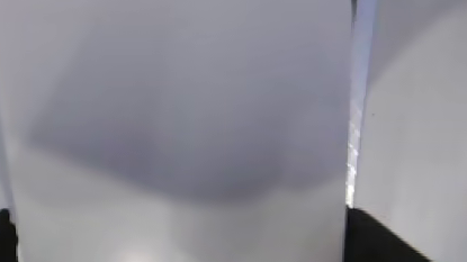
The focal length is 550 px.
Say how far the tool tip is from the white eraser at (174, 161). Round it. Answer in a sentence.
Right now, the white eraser at (174, 161) is 3 centimeters from the gripper tips.
